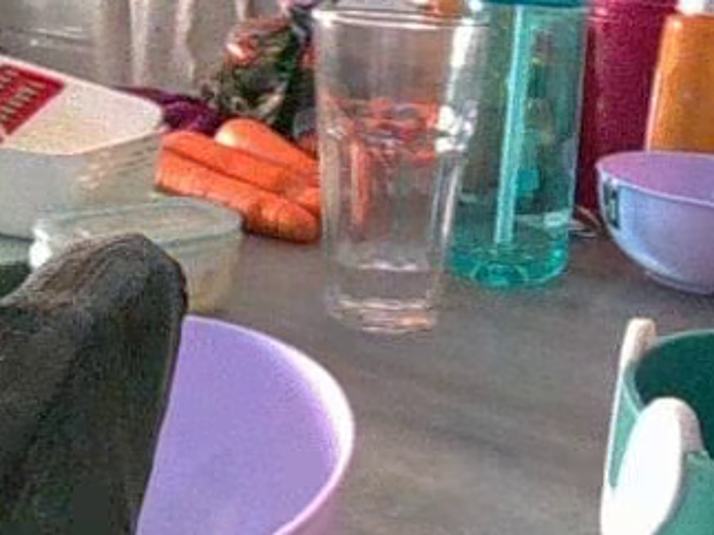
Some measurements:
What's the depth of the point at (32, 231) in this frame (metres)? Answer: 0.471 metres
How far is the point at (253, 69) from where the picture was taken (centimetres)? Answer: 75.6 centimetres
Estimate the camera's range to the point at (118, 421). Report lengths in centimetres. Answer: 7.9 centimetres
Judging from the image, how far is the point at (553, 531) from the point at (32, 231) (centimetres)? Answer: 31.1 centimetres
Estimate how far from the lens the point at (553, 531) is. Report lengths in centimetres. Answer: 28.7 centimetres
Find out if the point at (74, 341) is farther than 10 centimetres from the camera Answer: no
